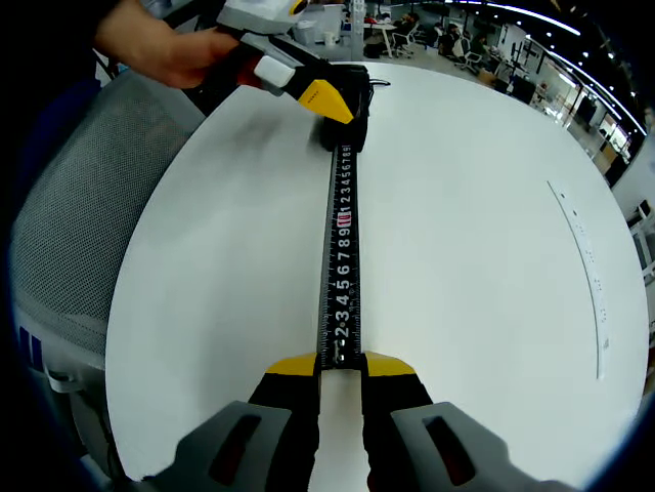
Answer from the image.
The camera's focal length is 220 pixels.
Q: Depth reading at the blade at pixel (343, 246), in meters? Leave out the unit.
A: 0.140
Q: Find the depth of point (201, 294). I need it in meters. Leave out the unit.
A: 0.148
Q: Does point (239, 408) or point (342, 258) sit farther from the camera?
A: point (342, 258)
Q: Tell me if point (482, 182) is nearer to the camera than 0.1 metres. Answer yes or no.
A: No
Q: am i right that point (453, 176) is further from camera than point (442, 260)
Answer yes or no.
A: Yes
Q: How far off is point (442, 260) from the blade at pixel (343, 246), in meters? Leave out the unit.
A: 0.079
